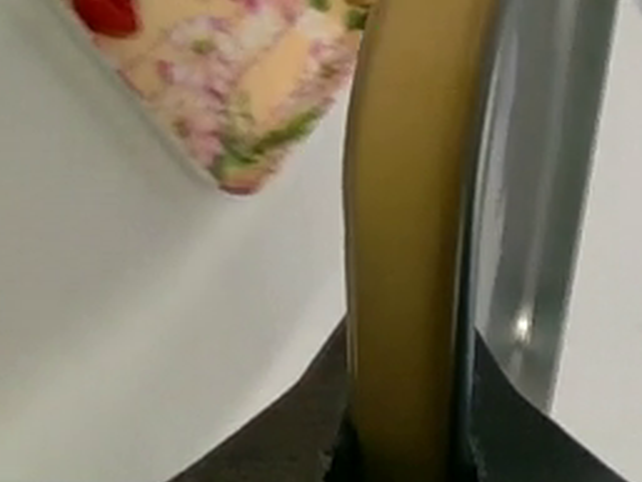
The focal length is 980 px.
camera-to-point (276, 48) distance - 44.1 centimetres.
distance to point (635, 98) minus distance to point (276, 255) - 24.8 centimetres.
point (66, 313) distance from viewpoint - 36.2 centimetres.
